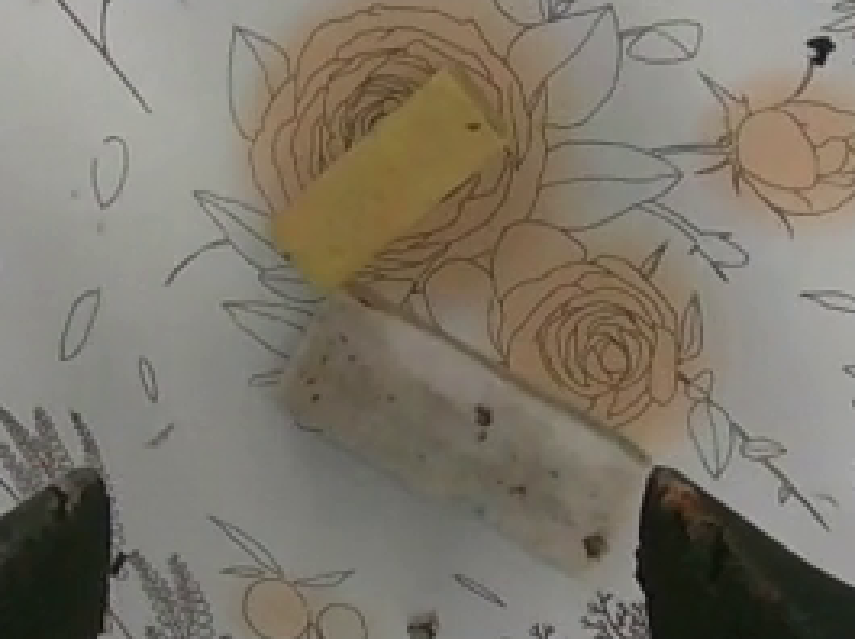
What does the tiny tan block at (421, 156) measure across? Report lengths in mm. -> That'd be about 12 mm.
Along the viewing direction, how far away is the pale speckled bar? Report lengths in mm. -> I'd estimate 182 mm.
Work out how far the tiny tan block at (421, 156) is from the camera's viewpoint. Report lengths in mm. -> It's roughly 163 mm from the lens.
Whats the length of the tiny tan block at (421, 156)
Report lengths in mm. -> Estimated 32 mm.
